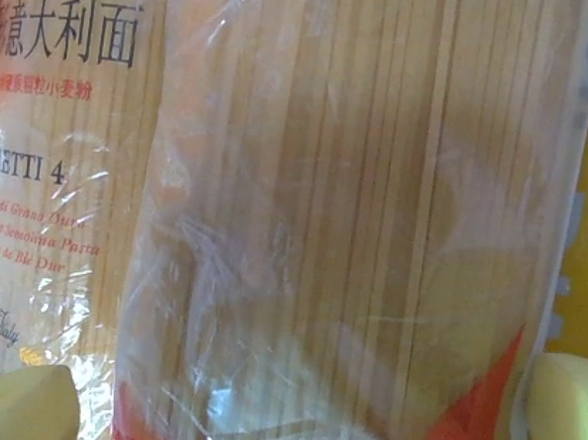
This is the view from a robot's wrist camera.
> Depth to the red spaghetti pack located at column 374, row 171, please.
9 centimetres.
> Does the red spaghetti pack located at column 374, row 171 appear on the left or right relative to the tool tip?
Right.
